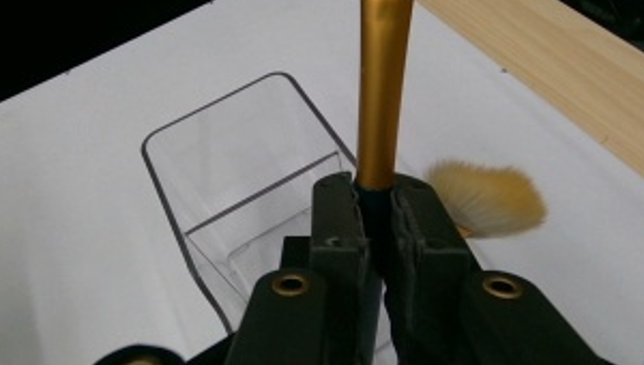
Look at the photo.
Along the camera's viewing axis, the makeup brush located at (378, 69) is 7.9 centimeters out.
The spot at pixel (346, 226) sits 8.3 centimeters from the camera.
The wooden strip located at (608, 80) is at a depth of 30.7 centimeters.
